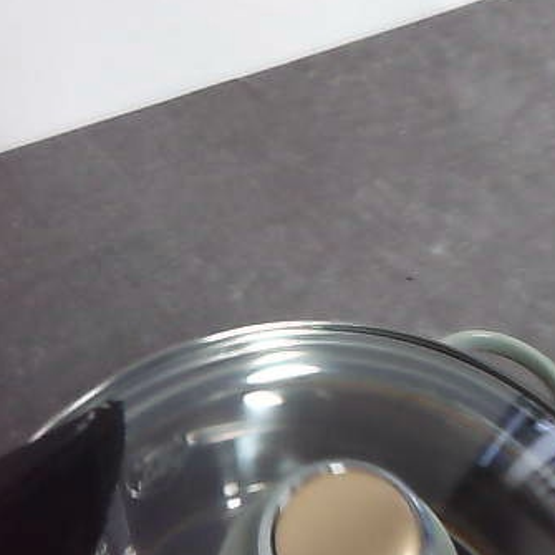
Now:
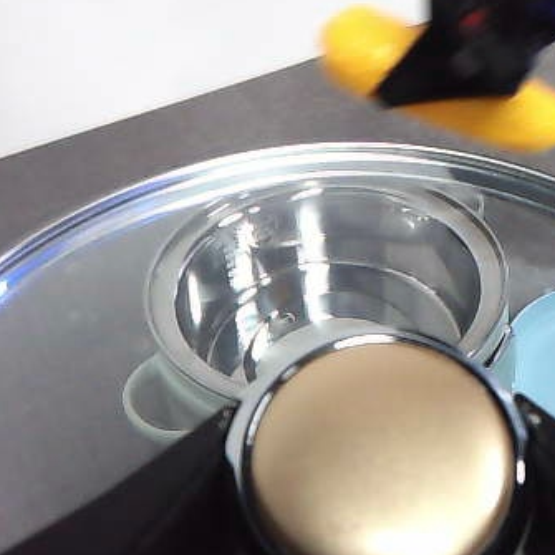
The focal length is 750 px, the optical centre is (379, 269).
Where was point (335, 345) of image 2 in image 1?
moved
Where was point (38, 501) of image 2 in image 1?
out of view
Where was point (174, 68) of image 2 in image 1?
out of view
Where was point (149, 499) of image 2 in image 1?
on the gripper
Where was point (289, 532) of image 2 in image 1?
moved
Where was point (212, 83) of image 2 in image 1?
[49, 126]
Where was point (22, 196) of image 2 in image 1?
out of view
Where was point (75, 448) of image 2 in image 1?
out of view
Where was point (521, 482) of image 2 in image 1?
on the gripper
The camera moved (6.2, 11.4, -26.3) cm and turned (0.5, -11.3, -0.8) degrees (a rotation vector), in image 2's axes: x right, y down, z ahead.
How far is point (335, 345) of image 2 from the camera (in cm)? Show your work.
In image 1: it moved, so can't triangulate
Depth by eye ≈ 11.1 cm
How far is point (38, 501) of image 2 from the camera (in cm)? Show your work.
In image 1: out of view, so can't triangulate
Depth by eye ≈ 51.4 cm
